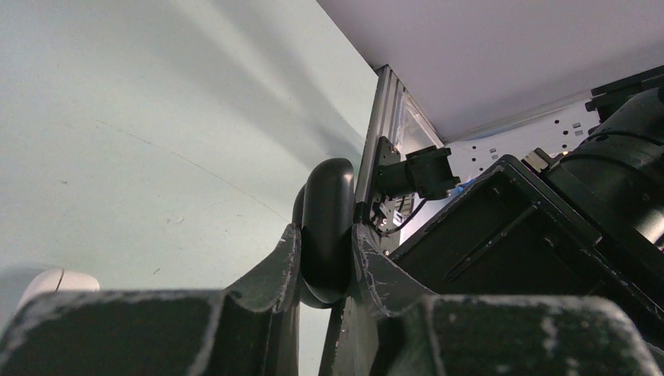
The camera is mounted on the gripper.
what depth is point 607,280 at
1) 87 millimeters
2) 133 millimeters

2

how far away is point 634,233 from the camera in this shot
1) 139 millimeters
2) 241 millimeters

1

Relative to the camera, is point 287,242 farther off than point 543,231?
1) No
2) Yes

1

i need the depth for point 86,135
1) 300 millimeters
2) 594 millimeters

1

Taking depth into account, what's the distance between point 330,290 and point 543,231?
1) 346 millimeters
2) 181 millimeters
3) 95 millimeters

3

